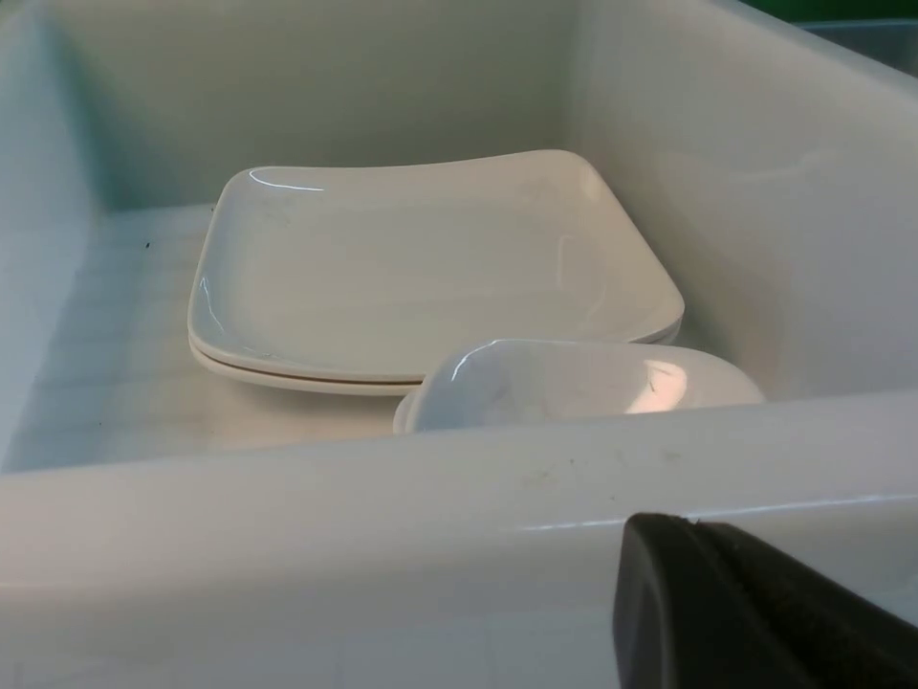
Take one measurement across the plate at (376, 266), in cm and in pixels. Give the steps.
True size ≈ 23.8 cm
Opposite edges: (194, 284), (654, 256)
Size in the image = sqrt((654 - 194)^2 + (284 - 256)^2) = 461 px
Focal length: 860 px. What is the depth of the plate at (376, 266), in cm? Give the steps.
Distance = focal length * true size / size in the image = 860 * 23.8 / 461 = 44.4 cm
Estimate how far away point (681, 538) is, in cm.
10.6
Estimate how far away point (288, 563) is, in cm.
13.8
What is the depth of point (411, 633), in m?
0.143
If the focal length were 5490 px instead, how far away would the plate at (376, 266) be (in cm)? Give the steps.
Distance = focal length * true size / size in the image = 5490 * 23.8 / 461 = 283.4 cm
